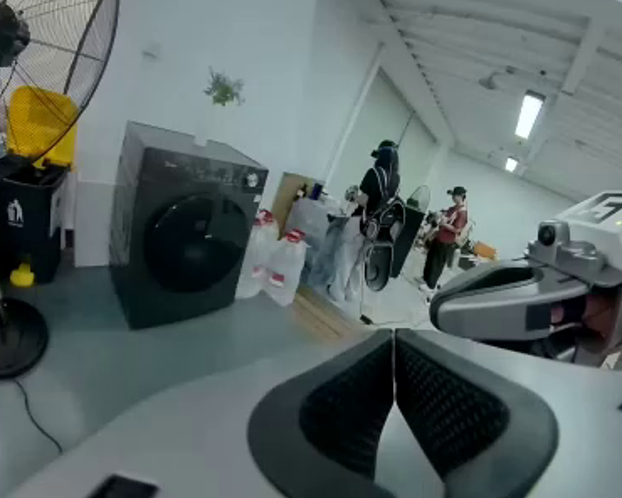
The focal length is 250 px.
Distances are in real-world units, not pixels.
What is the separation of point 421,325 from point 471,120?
11.533 ft

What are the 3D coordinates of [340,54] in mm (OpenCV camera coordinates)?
(168, -1800, 1966)

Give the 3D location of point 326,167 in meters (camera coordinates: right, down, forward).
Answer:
(0.150, -0.892, 2.717)

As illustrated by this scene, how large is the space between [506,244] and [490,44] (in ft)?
14.653

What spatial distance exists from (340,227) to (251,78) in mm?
1502

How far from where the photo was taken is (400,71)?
2702 mm

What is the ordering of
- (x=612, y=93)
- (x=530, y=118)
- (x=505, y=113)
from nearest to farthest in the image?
1. (x=612, y=93)
2. (x=530, y=118)
3. (x=505, y=113)

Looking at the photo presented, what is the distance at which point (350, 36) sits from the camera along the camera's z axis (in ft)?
6.243

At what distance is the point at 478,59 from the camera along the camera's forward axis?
1.757m

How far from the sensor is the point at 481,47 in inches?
60.99

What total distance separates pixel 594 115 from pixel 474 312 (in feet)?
10.595

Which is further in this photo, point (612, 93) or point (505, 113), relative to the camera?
point (505, 113)

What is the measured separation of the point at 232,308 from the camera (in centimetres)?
158.0

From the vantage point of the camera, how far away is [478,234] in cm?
471.1

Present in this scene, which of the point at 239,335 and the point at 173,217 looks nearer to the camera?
the point at 173,217

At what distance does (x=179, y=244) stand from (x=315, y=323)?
1079mm

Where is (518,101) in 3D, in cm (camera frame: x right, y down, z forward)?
(237.0, -174.3, 198.7)

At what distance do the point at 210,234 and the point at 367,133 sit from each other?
2697 mm

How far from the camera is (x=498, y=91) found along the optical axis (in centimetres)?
207.3

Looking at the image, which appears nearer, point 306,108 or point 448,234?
point 306,108

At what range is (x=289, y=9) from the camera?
1.431 m

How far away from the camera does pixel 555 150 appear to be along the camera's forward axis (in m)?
2.445

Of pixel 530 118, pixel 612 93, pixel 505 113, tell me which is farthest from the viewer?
pixel 505 113
